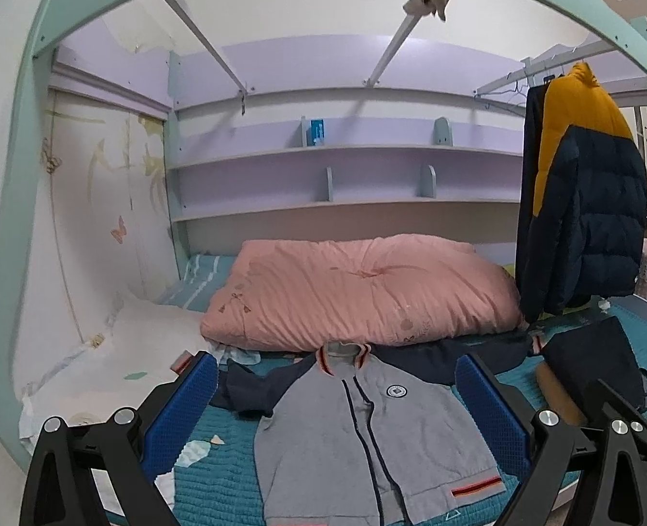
[INFO] teal bedspread position in the image: x=222, y=486
